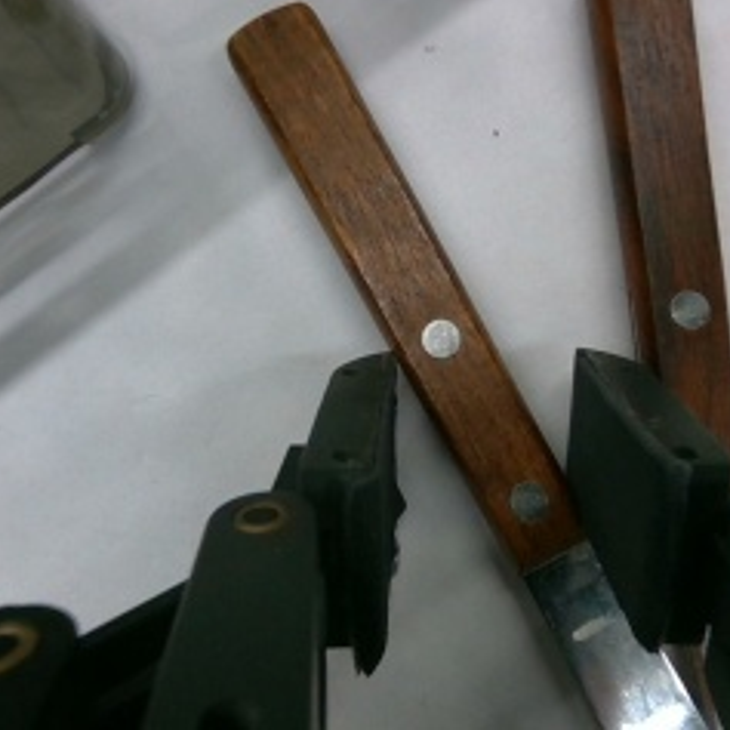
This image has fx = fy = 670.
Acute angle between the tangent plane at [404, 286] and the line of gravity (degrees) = 89
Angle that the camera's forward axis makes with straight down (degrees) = 8
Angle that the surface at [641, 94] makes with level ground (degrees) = 4
